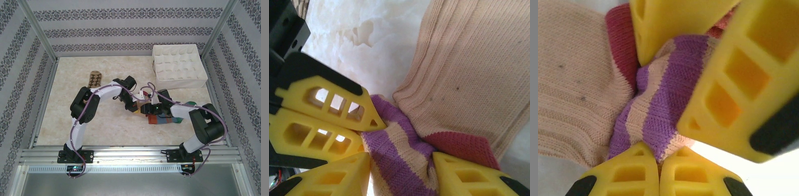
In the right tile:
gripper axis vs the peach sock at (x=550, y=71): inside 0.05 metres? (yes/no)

no

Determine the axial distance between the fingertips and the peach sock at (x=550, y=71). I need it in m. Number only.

0.022

